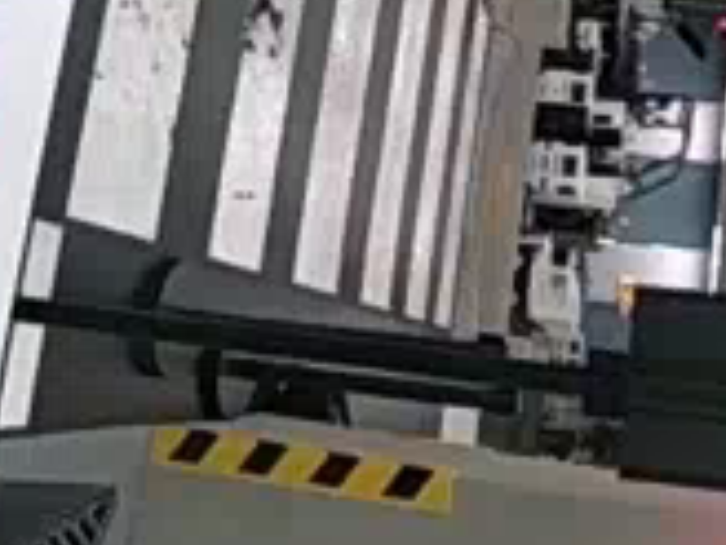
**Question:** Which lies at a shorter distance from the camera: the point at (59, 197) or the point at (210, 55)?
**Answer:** the point at (59, 197)

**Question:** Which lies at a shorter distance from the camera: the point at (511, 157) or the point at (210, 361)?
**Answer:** the point at (210, 361)

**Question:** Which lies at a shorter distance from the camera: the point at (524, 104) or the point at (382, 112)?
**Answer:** the point at (382, 112)

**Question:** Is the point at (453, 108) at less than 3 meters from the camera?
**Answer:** no

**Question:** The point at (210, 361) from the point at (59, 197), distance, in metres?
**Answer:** approximately 0.89 meters

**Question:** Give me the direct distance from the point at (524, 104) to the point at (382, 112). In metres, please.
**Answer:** approximately 3.78 meters

